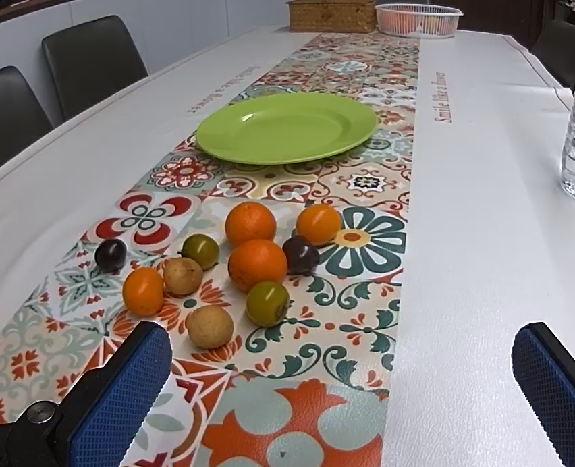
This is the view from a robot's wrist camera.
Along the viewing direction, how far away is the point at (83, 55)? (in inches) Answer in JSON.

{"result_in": 42.9}

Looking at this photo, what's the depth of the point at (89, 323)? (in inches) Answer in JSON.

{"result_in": 10.7}

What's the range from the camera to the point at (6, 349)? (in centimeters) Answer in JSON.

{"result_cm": 25.1}

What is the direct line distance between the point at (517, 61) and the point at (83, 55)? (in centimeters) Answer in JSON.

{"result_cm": 121.6}

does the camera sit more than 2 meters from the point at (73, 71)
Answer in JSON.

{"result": false}

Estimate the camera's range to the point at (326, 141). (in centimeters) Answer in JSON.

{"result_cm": 46.4}

